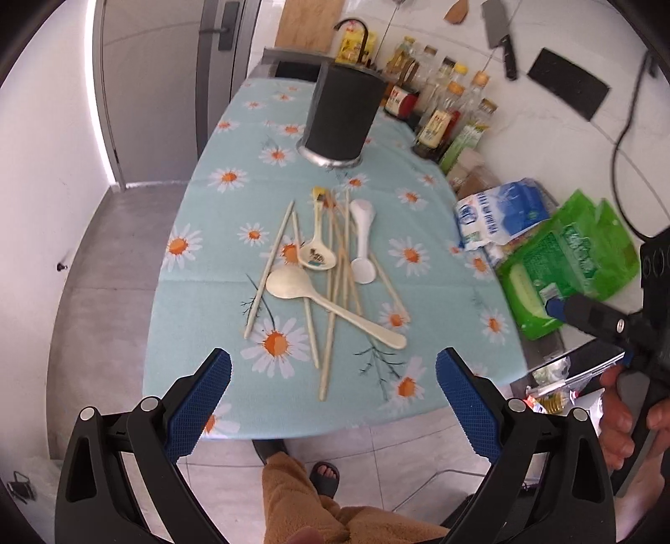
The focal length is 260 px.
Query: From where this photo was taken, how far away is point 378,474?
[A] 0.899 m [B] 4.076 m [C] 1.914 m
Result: [A]
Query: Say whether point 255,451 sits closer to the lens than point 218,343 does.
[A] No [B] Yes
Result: [A]
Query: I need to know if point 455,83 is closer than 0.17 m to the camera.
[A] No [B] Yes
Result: [A]
